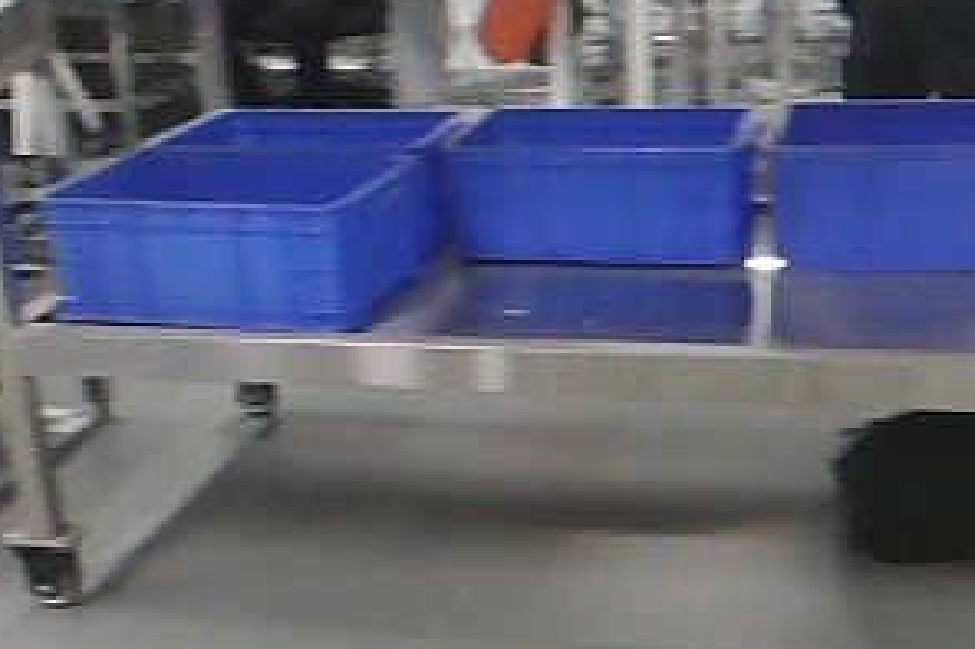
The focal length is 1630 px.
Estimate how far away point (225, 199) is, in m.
2.276
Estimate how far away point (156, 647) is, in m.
2.018
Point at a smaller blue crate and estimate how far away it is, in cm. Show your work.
Location: (258, 238)
Edges: (49, 231), (428, 245)
Size in the image = √((428 − 49)² + (245 − 231)²) = 379 px
Actual size ≈ 48.0 cm
Distance from the camera = focal length × actual size / size in the image = 1630 × 48.0 / 379 = 206.4 cm
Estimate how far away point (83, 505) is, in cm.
241.7
